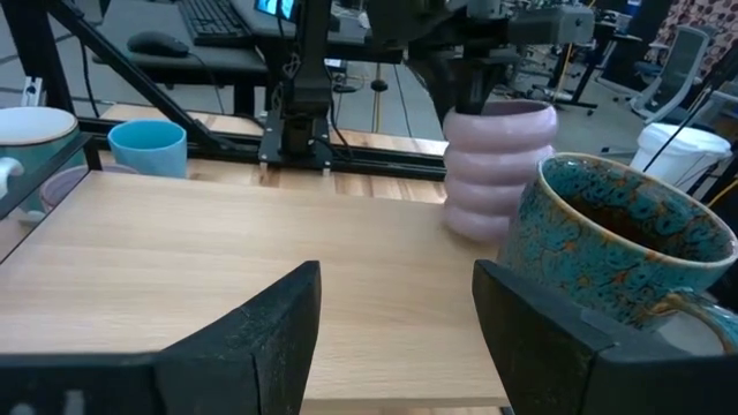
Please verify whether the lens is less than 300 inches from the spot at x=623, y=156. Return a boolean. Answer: true
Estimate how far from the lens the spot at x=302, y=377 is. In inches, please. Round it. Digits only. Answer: 3
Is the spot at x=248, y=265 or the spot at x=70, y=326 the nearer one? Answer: spot at x=70, y=326
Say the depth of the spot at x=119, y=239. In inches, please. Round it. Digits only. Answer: 10
